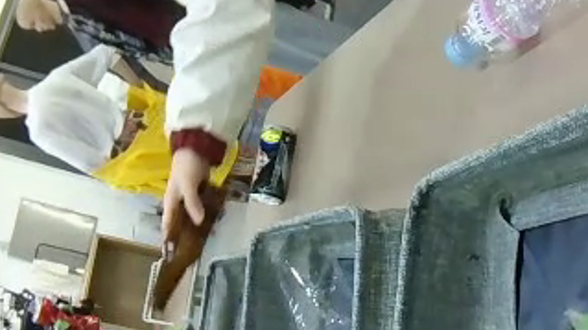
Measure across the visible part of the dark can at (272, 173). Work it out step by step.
Physical span ≈ 13.3 cm
Edges: (267, 203), (280, 127)
Apparent span = √((280 − 267)² + (203 − 127)²) = 77 px
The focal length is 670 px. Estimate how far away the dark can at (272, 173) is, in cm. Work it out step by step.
Depth = focal length × physical span ÷ apparent span = 670 × 13.3 ÷ 77 = 115.7 cm
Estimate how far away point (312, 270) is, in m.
0.822
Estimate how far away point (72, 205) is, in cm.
594.8
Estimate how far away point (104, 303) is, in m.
2.755
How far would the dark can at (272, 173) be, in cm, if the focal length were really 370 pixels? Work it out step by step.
Depth = focal length × physical span ÷ apparent span = 370 × 13.3 ÷ 77 = 63.9 cm
